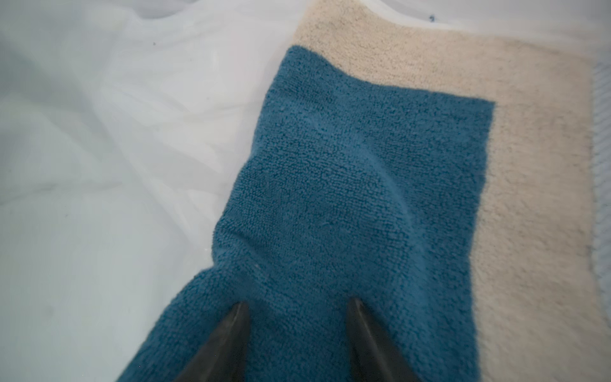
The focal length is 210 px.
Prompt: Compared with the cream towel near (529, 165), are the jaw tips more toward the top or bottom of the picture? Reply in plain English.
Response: The jaw tips are closer to the bottom edge than the cream towel near (529, 165).

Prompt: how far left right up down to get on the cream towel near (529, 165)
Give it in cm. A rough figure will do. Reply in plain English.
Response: Move 11 cm right and 5 cm up.

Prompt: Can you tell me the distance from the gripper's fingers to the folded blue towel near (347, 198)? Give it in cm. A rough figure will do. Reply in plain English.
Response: I estimate 6 cm.

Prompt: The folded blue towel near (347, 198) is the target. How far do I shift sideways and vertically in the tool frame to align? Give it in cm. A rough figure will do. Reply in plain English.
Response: Shift 2 cm right and 4 cm up.

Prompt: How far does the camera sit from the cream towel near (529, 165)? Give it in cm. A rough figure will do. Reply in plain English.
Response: Approximately 11 cm.

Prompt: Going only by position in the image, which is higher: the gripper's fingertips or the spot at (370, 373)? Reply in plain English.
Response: In the image, the gripper's fingertips appear higher than the spot at (370, 373).

